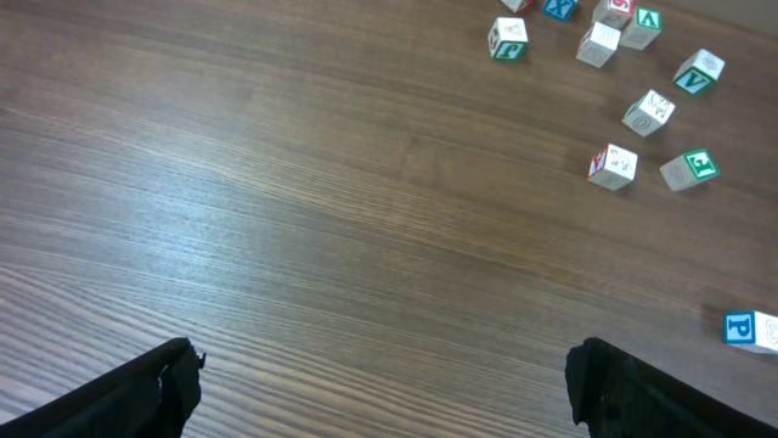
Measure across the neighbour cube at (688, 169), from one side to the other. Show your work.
True size ≈ 3.1 cm
Edges: (682, 156), (696, 184)
Size in the image = √((696 - 682)² + (184 - 156)²) = 31 px
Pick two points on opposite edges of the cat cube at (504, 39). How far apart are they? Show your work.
True size ≈ 4.1 cm
Edges: (489, 39), (528, 39)
Size in the image = 528 - 489 = 39 px
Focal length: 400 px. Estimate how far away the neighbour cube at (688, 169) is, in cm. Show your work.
Depth = focal length × true size / size in the image = 400 × 3.1 / 31 = 40.0 cm
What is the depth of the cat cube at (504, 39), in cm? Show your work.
Depth = focal length × true size / size in the image = 400 × 4.1 / 39 = 42.1 cm
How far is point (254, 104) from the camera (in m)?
0.39
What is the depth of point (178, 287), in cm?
32.4
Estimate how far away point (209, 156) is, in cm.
36.5
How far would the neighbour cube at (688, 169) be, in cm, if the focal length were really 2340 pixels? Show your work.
Depth = focal length × true size / size in the image = 2340 × 3.1 / 31 = 234.0 cm
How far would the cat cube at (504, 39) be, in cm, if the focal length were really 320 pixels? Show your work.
Depth = focal length × true size / size in the image = 320 × 4.1 / 39 = 33.6 cm
